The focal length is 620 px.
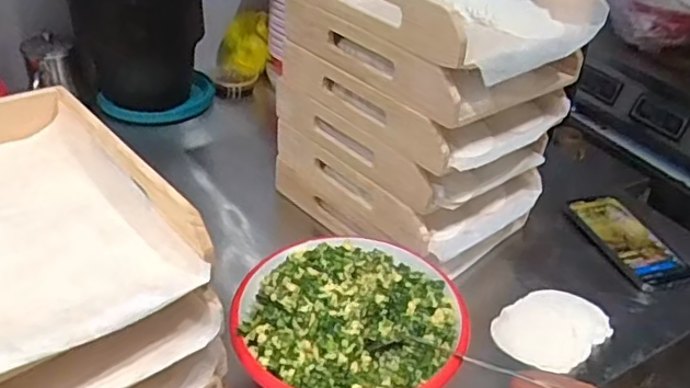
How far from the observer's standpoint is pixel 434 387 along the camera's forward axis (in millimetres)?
471

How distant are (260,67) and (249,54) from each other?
2.9 centimetres

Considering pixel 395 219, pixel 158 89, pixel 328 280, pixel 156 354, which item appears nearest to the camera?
pixel 156 354

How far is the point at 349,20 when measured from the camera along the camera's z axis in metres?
0.591

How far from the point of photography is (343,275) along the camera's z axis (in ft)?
1.644

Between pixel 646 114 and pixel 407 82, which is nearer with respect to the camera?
pixel 407 82

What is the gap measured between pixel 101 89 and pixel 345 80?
0.501m

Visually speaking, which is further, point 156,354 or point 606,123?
point 606,123

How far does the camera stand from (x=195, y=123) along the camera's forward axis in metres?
0.906

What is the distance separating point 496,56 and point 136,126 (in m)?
0.540

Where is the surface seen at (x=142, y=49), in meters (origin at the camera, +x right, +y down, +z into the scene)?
(-0.276, -0.198, 0.859)

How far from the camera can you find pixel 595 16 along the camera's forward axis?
0.587 m

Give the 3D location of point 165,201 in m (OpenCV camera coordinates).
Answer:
(-0.121, 0.005, 0.427)

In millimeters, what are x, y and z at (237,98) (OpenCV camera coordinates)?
(-174, -156, 1013)

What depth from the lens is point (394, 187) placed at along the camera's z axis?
61.1 cm

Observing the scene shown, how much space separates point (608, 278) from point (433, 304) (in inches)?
10.39

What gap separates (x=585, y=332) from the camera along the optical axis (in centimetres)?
59.9

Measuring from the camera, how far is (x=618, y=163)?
1261 mm

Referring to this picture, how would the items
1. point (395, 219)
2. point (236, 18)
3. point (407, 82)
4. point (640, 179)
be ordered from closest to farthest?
point (407, 82) → point (395, 219) → point (236, 18) → point (640, 179)

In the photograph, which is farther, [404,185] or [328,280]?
[404,185]

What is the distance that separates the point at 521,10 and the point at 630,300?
0.331 m

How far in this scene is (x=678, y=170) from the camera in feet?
4.034

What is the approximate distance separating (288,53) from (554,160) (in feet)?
2.508
